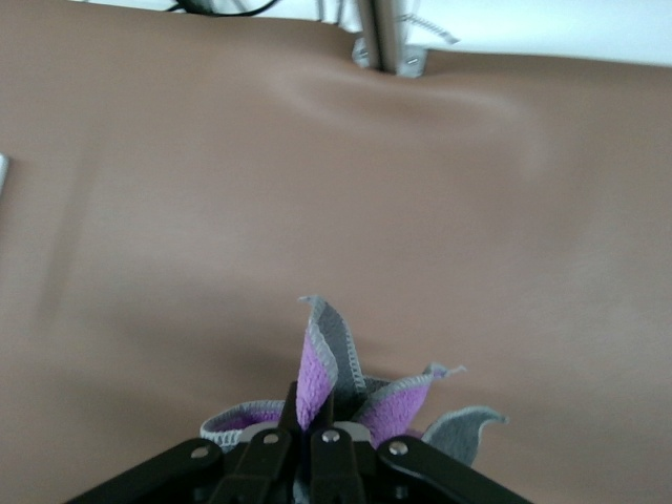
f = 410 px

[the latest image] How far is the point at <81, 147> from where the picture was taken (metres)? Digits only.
0.534
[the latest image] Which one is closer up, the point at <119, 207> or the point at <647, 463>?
point at <647, 463>
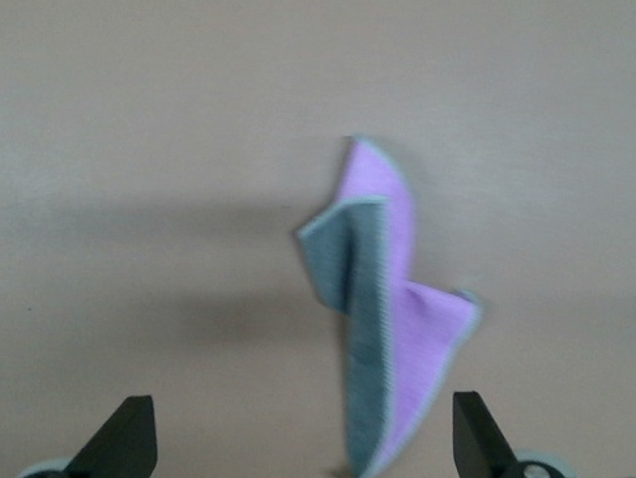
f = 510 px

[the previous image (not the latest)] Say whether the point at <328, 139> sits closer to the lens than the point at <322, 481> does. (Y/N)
N
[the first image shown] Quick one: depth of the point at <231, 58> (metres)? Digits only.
0.508
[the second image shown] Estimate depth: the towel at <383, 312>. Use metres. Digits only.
0.360
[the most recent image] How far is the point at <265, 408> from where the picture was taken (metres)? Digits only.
0.411
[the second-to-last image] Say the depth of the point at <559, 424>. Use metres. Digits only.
0.387
